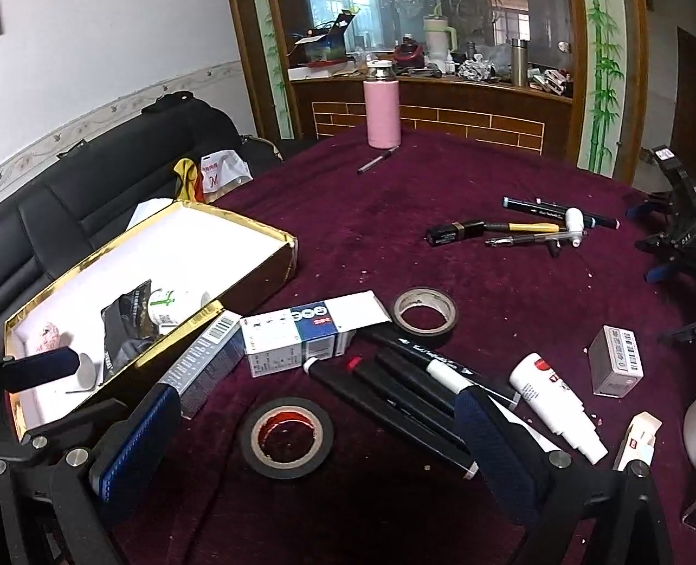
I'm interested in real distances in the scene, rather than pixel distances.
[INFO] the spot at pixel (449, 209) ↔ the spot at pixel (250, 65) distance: 149.6 cm
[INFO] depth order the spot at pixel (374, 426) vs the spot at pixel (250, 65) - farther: the spot at pixel (250, 65)
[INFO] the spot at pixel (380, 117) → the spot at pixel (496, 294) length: 44.4 cm
